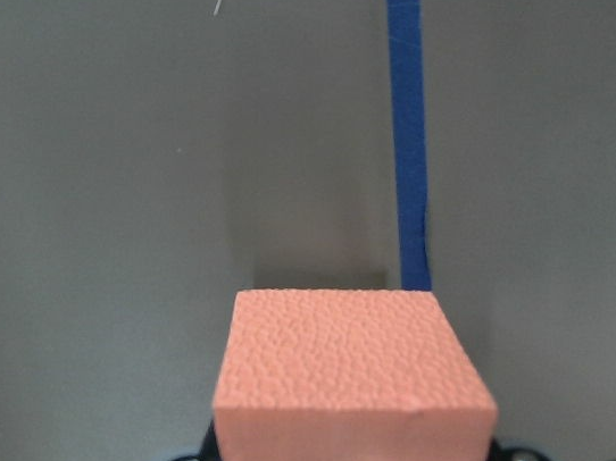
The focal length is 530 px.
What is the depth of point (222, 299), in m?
0.18
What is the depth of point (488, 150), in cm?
16.6
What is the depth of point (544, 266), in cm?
17.3
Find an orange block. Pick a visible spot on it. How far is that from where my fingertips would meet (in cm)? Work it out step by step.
Where the fingertips would meet: at (338, 411), depth ≈ 16.0 cm
Orange block: at (350, 391), depth ≈ 10.9 cm
Forward = object depth - fingertip depth = 10.9 - 16.0 = -5.1 cm
Right of the fingertips ≈ -0.1 cm
Down from the fingertips ≈ -2.3 cm
Distance = sqrt(forward^2 + right^2 + down^2) = sqrt((-5.1)^2 + (-0.1)^2 + (-2.3)^2) = 5.6 cm
